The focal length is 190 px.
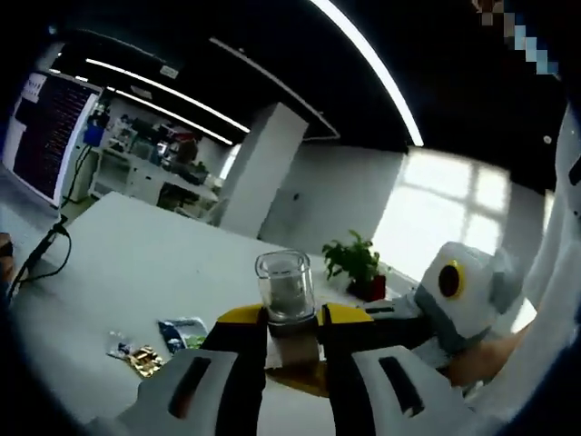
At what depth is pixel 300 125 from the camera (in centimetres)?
316.0

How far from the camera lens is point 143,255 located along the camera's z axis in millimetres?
448

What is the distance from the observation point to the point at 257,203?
318.1cm

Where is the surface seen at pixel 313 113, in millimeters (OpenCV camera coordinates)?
(347, -1845, 3103)

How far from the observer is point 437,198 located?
2.081m

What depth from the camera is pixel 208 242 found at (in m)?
0.848

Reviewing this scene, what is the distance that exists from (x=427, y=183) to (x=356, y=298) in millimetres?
2147

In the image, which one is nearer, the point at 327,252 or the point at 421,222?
the point at 327,252

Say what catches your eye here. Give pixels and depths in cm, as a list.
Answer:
- table (137,272): 36.3 cm
- bottle (285,289): 8.7 cm

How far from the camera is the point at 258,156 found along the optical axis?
2.922 meters

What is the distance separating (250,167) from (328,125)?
5.182ft

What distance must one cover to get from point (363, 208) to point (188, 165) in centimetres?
317.5

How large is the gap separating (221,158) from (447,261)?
6974mm

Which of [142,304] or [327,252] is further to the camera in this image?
[327,252]

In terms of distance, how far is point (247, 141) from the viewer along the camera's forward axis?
3.103 m

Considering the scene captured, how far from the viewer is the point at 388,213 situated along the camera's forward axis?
2557 mm

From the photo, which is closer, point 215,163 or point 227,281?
point 227,281

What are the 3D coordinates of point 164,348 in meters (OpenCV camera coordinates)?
(-0.232, 0.236, 0.225)
